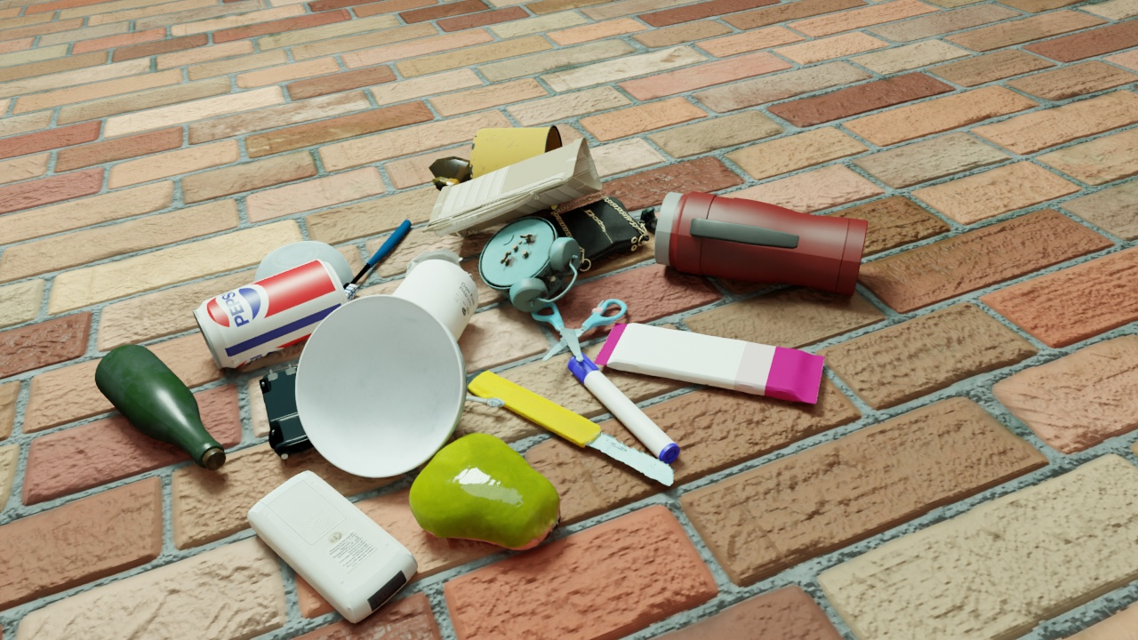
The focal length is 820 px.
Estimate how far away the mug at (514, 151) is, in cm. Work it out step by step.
Edge pixels: (469, 162), (558, 129)
True size ≈ 11.5 cm
Size in the image = √((558 - 469)² + (162 - 129)²) = 95 px
Depth = focal length · true size / size in the image = 820 · 11.5 / 95 = 99.3 cm
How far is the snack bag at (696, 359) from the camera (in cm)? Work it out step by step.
Edge pixels: (605, 341), (820, 379)
True size ≈ 19.7 cm
Size in the image = √((820 - 605)² + (379 - 341)²) = 218 px
Depth = focal length · true size / size in the image = 820 · 19.7 / 218 = 74.1 cm
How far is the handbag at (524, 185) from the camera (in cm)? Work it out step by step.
Edge pixels: (427, 224), (595, 164)
True size ≈ 18.3 cm
Size in the image = √((595 - 427)² + (224 - 164)²) = 178 px
Depth = focal length · true size / size in the image = 820 · 18.3 / 178 = 84.3 cm
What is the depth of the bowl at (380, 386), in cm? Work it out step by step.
Edge pixels: (380, 295), (380, 478)
True size ≈ 15.2 cm
Size in the image = 478 - 295 = 183 px
Depth = focal length · true size / size in the image = 820 · 15.2 / 183 = 68.1 cm
